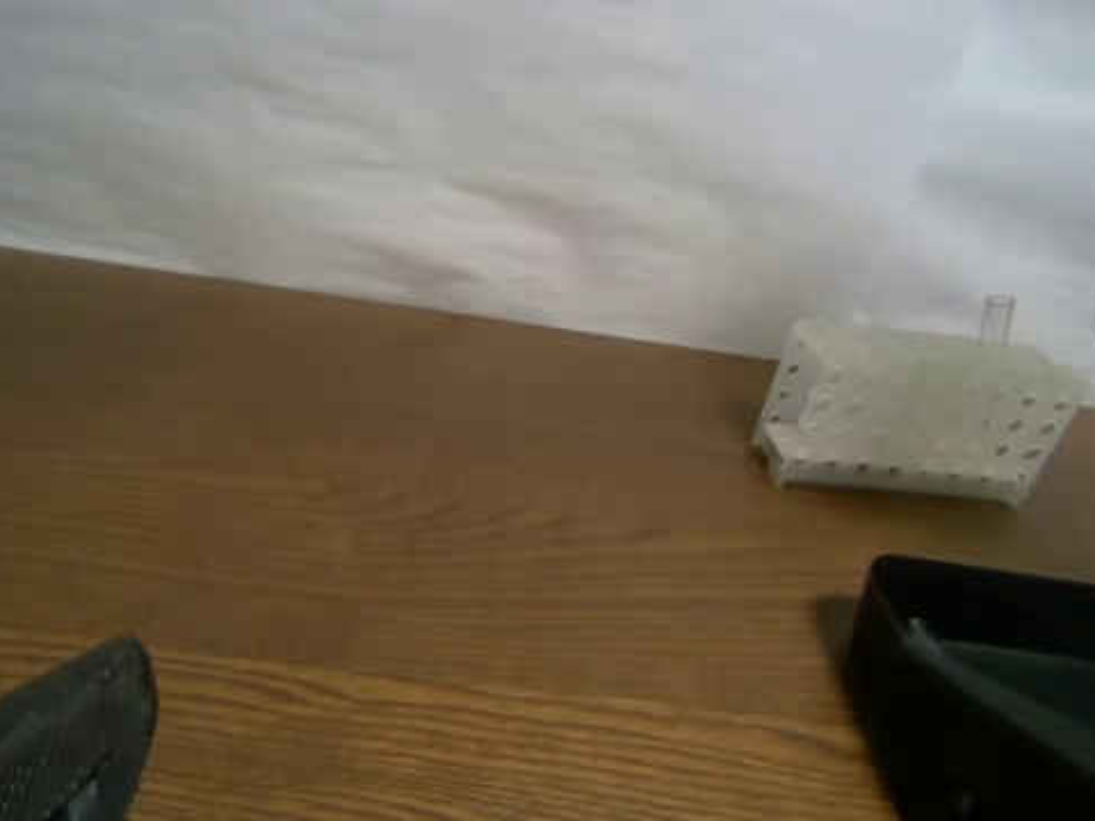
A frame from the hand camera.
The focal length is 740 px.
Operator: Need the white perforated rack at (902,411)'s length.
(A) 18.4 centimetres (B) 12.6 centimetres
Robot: A
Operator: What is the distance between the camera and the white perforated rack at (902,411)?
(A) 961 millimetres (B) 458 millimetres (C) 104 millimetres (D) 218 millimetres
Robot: B
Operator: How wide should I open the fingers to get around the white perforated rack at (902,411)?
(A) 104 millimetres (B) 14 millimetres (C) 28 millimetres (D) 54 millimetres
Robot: A
